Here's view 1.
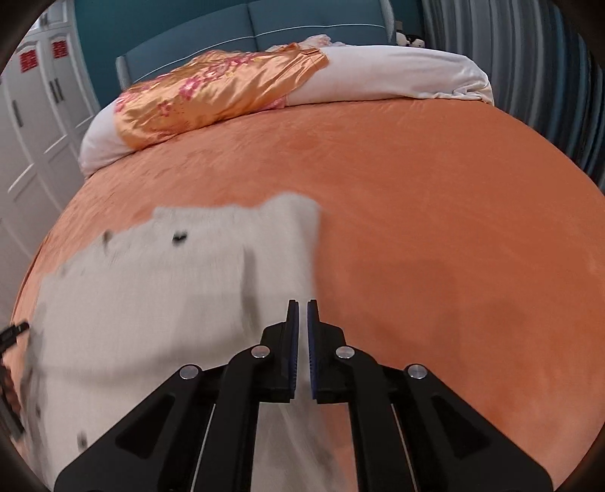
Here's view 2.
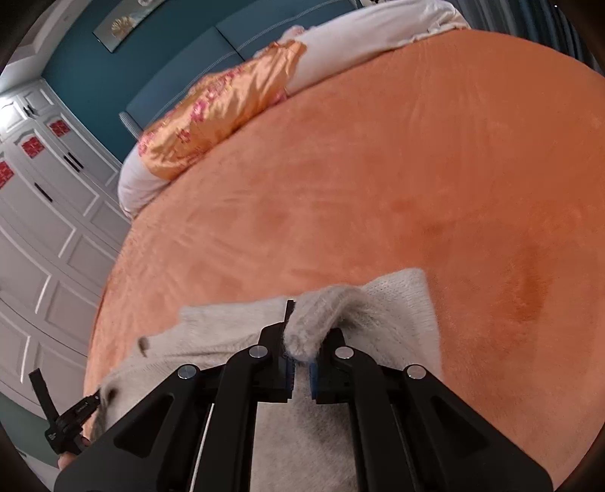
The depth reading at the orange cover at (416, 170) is 19.1 centimetres.
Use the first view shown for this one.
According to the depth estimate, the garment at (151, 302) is 19.8 centimetres from the camera.
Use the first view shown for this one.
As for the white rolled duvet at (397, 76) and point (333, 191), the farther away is the white rolled duvet at (397, 76).
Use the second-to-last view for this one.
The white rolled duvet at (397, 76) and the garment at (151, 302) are 78.1 centimetres apart.
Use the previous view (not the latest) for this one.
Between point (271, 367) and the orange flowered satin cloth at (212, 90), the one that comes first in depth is point (271, 367).
